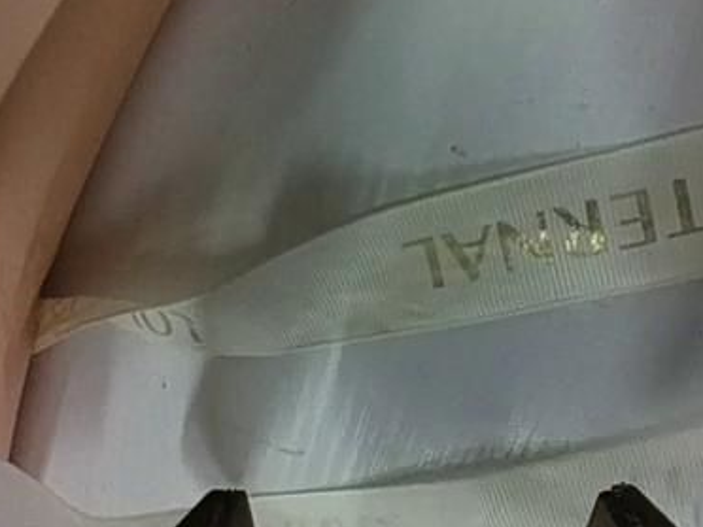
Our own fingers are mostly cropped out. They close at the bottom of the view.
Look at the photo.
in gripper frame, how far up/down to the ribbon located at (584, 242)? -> 3 cm up
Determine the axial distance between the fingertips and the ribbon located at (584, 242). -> About 3 cm
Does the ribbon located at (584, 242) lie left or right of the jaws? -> Right
